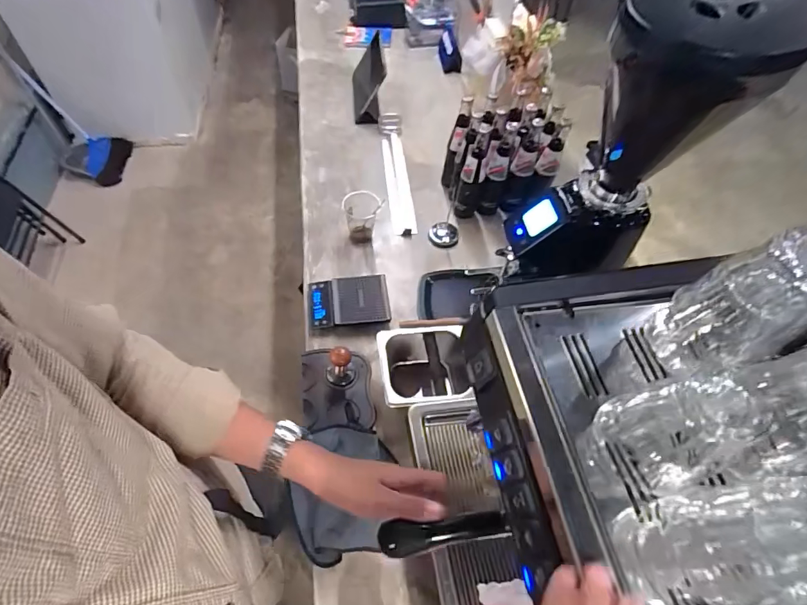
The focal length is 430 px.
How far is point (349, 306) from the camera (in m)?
0.984
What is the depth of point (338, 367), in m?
0.859
